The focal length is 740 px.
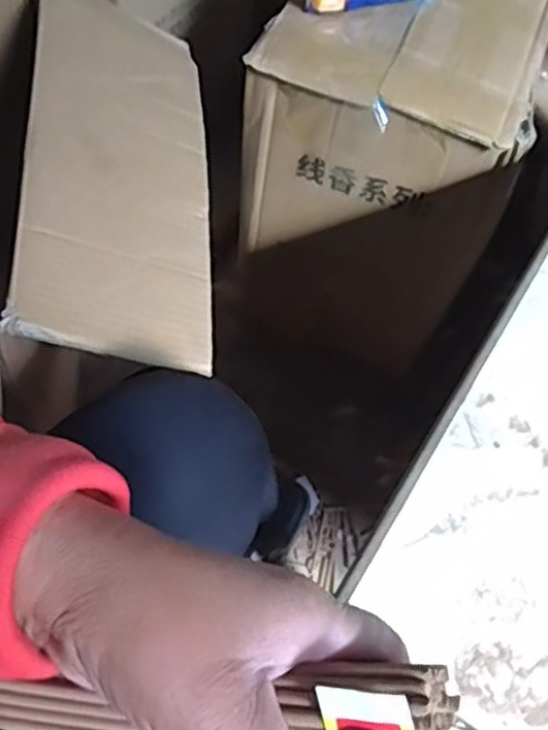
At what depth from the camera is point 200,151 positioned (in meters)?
0.670

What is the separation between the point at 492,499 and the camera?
453 mm

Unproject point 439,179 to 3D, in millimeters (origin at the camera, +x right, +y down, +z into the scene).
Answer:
(162, -182, 731)

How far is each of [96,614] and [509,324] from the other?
0.397 m

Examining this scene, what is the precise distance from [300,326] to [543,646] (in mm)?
614

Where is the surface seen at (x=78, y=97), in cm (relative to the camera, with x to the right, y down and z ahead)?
(-16.3, -22.3, 61.4)

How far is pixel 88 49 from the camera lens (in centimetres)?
65.1

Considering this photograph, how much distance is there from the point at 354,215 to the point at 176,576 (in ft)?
2.099

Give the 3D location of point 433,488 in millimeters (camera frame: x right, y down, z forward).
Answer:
(98, 76, 452)

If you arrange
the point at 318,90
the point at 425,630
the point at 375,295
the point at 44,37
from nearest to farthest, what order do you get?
the point at 425,630 < the point at 44,37 < the point at 318,90 < the point at 375,295

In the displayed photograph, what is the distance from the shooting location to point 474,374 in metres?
0.499

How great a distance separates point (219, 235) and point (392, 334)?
0.276 meters

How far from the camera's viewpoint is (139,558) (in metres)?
0.209

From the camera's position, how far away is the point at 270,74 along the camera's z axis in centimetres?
69.9

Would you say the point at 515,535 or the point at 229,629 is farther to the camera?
the point at 515,535

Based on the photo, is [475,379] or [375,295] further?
[375,295]

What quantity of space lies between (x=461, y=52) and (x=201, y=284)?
35.2 cm

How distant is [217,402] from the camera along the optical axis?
0.469 metres

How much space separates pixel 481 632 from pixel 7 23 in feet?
2.324

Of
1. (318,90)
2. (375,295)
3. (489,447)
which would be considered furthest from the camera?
(375,295)

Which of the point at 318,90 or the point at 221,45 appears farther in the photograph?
the point at 221,45

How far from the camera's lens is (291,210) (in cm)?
82.0

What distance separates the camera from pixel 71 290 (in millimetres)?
534
